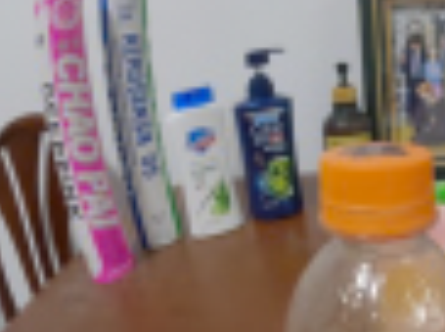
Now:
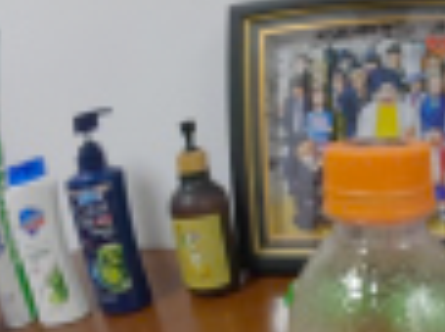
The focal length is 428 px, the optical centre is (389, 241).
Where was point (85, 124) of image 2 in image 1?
[256, 59]
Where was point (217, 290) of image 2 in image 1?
hidden
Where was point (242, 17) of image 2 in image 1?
out of view
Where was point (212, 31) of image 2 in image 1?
out of view
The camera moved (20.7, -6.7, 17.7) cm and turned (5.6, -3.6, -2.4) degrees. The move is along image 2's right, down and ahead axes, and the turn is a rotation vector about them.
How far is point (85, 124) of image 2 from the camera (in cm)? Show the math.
Match in image 1: (256, 59)
Lens distortion: too large to triangulate
Depth ≈ 37.0 cm
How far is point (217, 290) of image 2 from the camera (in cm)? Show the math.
Match in image 1: hidden, so can't triangulate
Depth ≈ 47.9 cm
